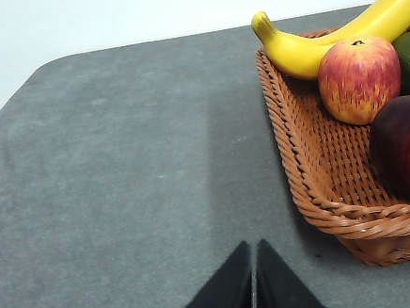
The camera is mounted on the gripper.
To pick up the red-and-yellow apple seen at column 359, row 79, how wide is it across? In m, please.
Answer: 0.068 m
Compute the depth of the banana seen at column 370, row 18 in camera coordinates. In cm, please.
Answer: 40.6 cm
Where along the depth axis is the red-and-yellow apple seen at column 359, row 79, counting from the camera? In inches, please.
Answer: 13.5 in
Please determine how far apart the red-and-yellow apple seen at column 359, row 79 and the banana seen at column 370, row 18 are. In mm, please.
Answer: 96 mm
